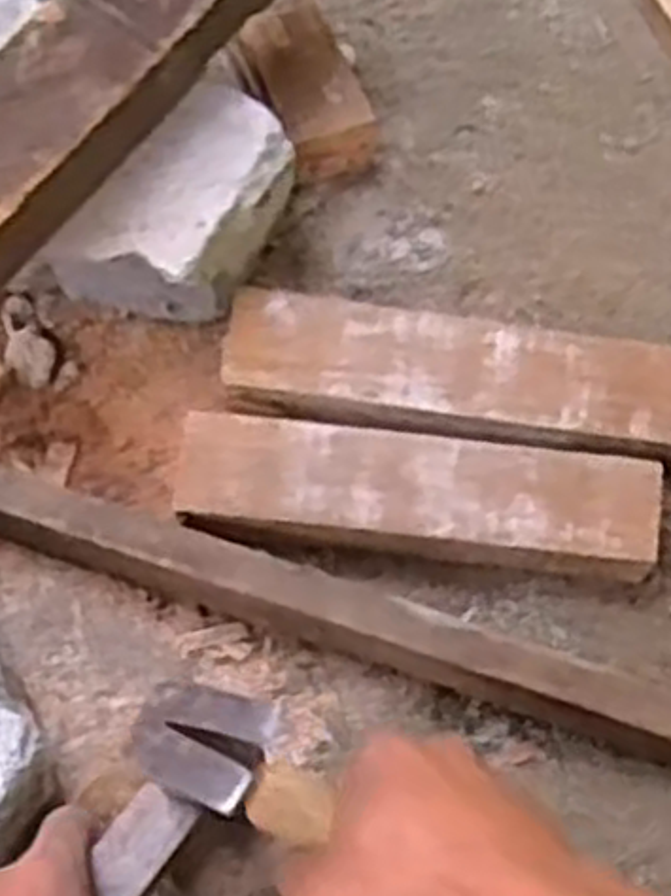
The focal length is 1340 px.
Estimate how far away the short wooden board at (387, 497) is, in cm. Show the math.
Edges: (173, 470), (663, 525)
Real span: about 23.5 cm
Span in pixels = sqrt((663 - 173)^2 + (525 - 470)^2) = 493 px
Depth = focal length * real span / span in pixels = 1340 * 23.5 / 493 = 63.9 cm
